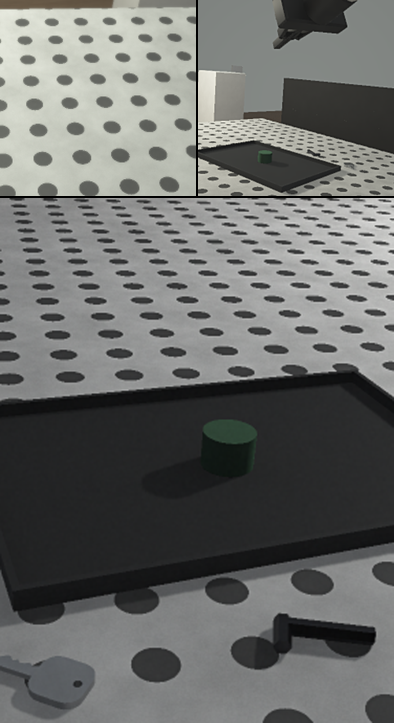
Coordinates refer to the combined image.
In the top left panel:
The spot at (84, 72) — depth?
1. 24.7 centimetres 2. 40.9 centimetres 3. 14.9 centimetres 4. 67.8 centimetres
4
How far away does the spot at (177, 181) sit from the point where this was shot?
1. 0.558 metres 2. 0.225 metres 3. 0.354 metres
1
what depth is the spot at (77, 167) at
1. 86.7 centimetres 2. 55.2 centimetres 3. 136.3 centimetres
2
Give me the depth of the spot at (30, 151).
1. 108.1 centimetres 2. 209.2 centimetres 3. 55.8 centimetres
3
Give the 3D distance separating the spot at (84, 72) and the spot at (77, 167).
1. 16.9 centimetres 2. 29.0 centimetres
1
